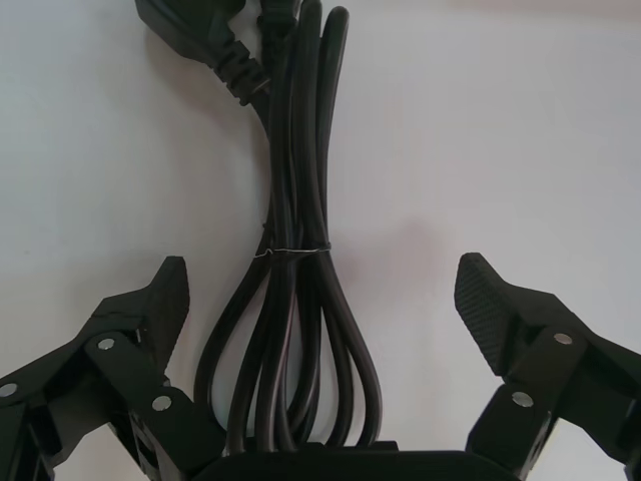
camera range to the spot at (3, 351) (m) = 0.13
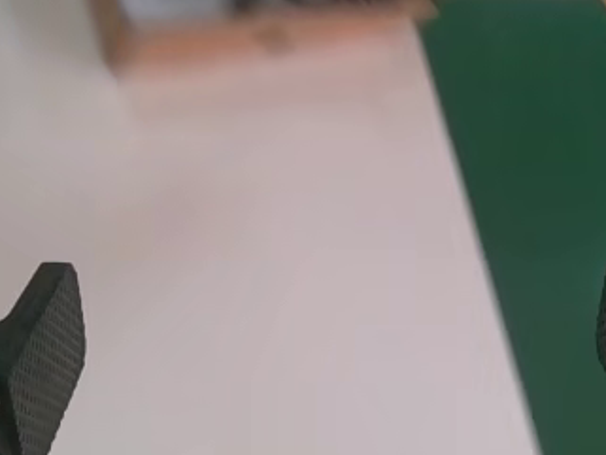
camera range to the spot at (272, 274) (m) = 0.43
